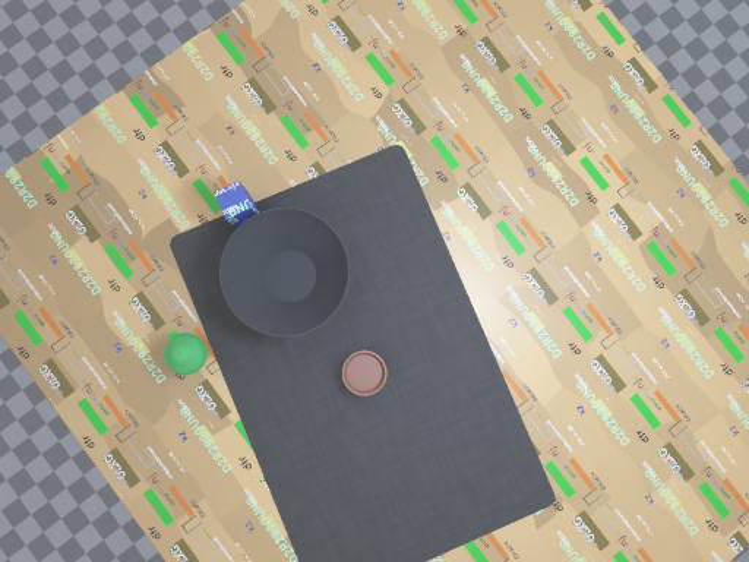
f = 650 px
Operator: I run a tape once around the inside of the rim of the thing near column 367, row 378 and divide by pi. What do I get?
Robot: 6.0 centimetres
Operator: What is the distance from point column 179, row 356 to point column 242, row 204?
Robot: 22.8 centimetres
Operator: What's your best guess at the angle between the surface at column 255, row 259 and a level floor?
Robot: 49°
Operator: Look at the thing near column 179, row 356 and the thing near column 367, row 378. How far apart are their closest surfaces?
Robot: 19.5 centimetres
